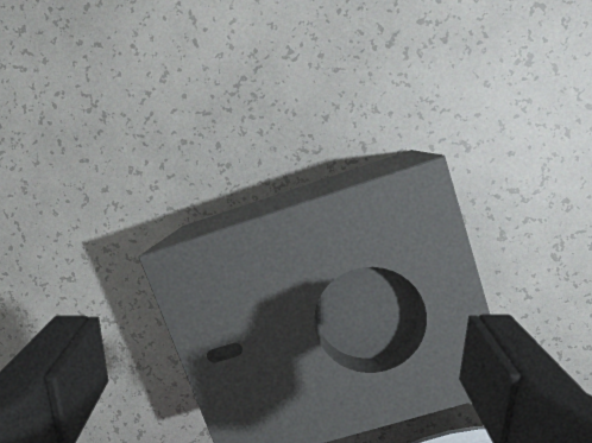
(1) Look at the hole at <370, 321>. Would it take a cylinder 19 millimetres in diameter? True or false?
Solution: true
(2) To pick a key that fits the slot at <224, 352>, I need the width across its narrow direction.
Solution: 5 millimetres
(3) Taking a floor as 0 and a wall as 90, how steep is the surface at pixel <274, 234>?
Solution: 0°
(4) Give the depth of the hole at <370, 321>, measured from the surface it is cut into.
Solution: 11 millimetres
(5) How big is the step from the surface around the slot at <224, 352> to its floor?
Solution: 3 millimetres
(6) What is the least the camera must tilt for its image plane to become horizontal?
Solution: 11°
